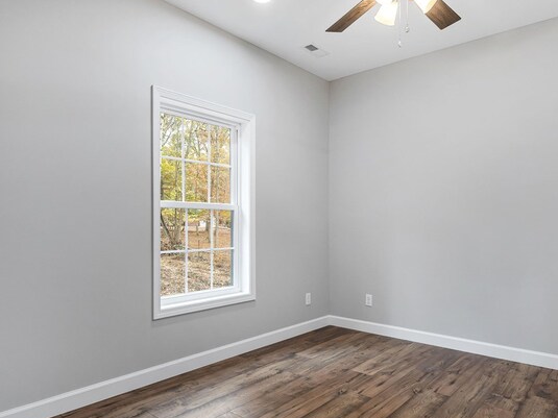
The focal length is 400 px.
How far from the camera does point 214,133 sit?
3579mm

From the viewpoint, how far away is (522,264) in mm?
3294

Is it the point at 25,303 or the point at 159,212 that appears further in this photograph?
the point at 159,212

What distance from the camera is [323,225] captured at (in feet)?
15.0

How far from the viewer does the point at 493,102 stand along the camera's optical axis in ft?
11.4

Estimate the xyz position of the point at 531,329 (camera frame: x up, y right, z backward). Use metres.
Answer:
(-1.01, 2.11, -3.23)

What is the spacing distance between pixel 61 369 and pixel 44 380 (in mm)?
99

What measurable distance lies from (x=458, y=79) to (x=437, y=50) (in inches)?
14.8

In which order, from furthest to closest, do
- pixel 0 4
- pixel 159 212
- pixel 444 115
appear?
pixel 444 115 → pixel 159 212 → pixel 0 4

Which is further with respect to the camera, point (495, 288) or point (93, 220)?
point (495, 288)

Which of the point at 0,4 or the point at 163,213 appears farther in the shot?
the point at 163,213

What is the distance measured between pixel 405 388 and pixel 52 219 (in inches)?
103

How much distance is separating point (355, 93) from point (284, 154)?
116 cm

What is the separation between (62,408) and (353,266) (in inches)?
117

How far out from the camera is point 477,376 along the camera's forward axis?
2.98 m

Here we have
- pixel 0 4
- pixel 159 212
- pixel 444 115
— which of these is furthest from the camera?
pixel 444 115

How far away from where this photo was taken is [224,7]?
3127mm

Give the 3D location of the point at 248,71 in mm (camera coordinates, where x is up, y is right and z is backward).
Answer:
(1285, -280, -3728)

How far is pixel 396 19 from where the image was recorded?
3.24 metres

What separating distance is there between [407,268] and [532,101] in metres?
1.86

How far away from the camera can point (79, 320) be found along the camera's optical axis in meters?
2.54

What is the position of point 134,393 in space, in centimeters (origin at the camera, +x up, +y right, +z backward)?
(-126, -99, -273)

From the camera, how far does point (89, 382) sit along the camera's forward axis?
258 centimetres
